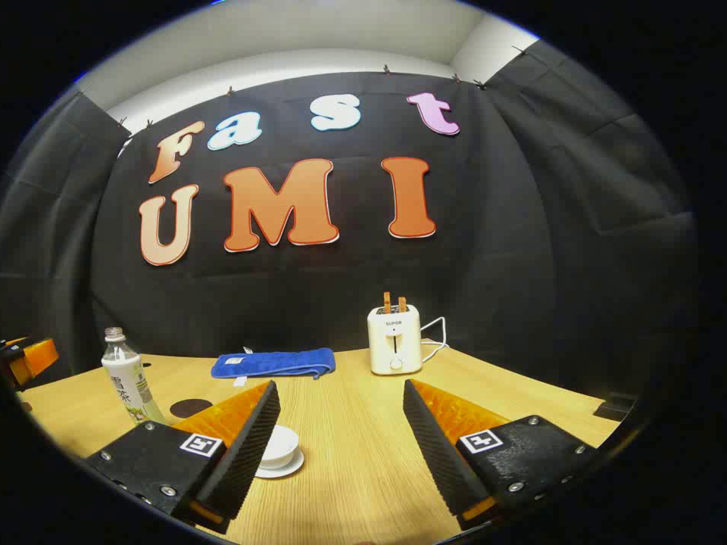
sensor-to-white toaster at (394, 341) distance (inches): 20.8
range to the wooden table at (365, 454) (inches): 8.9
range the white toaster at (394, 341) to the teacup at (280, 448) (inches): 14.9
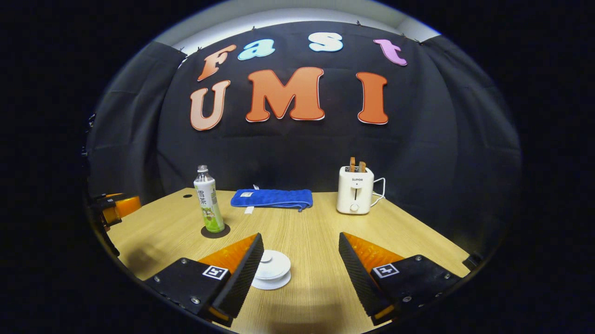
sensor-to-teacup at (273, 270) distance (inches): 7.3
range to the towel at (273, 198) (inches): 23.1
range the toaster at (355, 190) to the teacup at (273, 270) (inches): 15.2
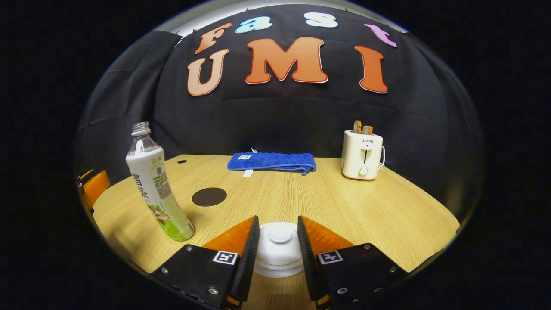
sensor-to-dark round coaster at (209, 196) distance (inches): 12.4
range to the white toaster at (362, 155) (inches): 14.8
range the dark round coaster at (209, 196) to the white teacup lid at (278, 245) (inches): 10.4
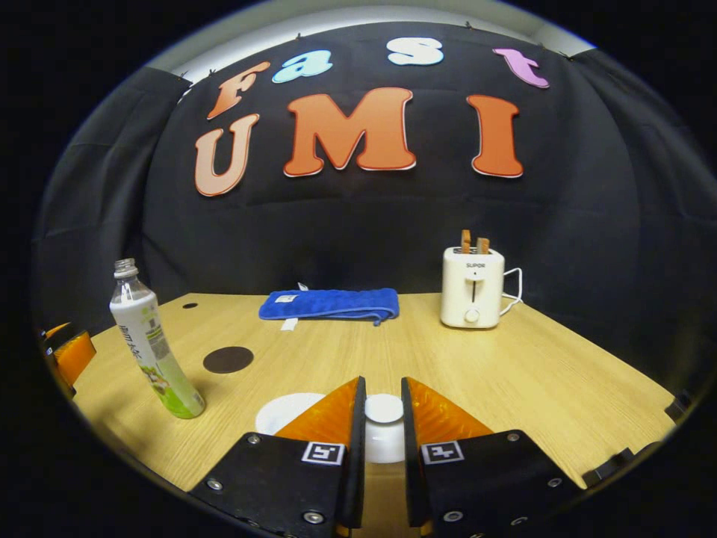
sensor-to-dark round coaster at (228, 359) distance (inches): 13.6
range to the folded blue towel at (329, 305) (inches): 21.9
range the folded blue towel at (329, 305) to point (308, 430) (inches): 18.7
